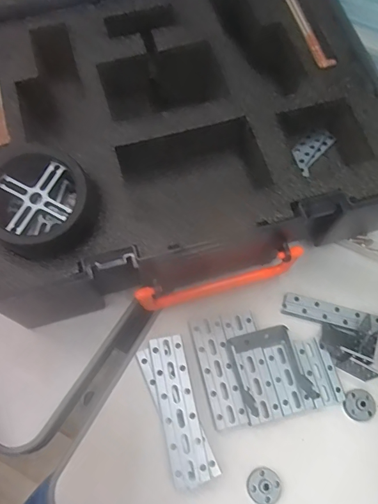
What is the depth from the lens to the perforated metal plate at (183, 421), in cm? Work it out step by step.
Edges: (163, 338), (199, 484)
True span across the line of sight ~ 10.2 cm
Span in pixels = sqrt((199 - 163)**2 + (484 - 338)**2) = 150 px
Focal length ~ 400 px
Distance from the camera = focal length * true span / span in pixels = 400 * 10.2 / 150 = 27.2 cm
